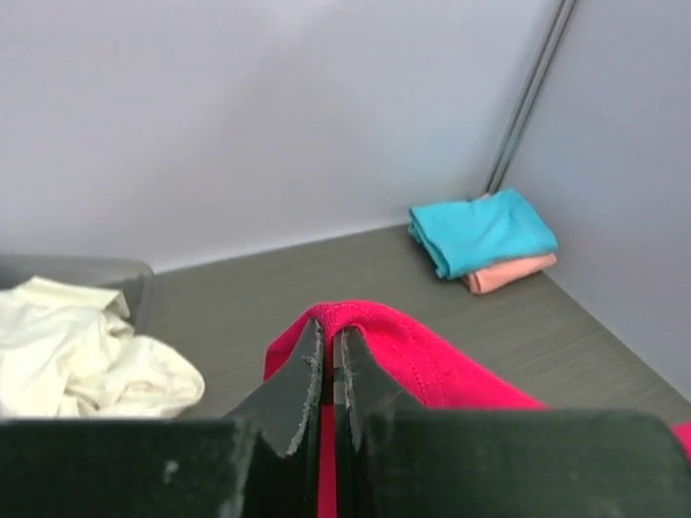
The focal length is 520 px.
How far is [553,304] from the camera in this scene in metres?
1.015

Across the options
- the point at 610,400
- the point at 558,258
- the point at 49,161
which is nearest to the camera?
the point at 49,161

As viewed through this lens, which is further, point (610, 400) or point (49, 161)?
point (610, 400)

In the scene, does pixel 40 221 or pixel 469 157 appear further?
pixel 469 157

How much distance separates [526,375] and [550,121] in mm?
539

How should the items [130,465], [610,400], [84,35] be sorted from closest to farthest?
[130,465]
[84,35]
[610,400]

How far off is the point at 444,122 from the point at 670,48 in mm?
395

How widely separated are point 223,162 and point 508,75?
604mm

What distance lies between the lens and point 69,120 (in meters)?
0.698

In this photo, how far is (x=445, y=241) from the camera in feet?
3.334

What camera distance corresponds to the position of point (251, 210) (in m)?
0.947

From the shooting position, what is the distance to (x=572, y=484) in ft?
0.103

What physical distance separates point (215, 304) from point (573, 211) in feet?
2.417

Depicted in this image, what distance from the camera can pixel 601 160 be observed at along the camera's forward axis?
996 mm

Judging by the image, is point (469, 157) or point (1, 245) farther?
point (469, 157)

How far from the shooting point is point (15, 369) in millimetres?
571

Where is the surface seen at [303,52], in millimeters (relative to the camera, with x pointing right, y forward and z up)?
(-64, 805, 318)

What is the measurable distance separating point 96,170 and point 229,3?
30.4 centimetres

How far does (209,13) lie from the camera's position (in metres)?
0.702

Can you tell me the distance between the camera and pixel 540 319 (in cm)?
97.6

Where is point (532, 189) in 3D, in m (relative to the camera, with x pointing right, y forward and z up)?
(0.414, 1.156, 0.154)

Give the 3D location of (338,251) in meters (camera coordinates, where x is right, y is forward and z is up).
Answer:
(-0.015, 1.036, 0.014)

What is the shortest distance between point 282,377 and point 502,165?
1.190m
